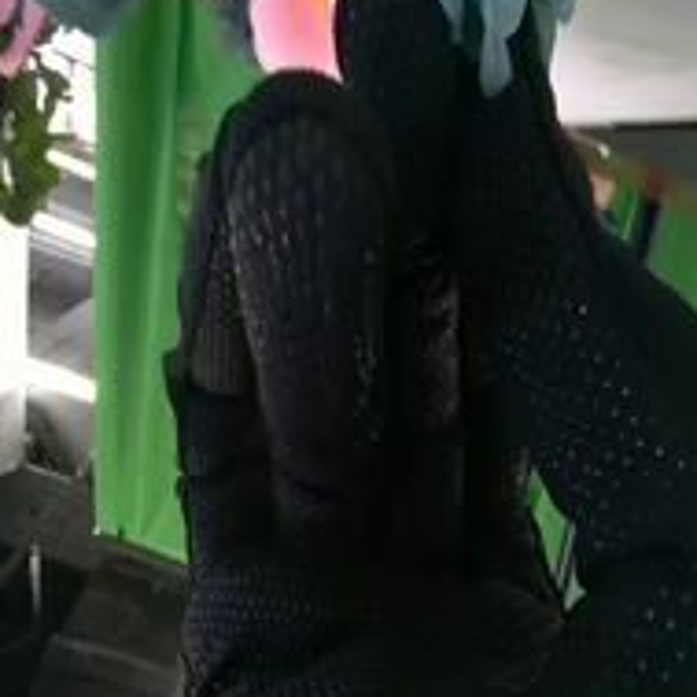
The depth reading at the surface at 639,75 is twelve centimetres.
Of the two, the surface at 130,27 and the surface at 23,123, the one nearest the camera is the surface at 130,27.
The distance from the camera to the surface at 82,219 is three hundred twenty-seven centimetres.
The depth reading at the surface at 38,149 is two hundred twenty-four centimetres.
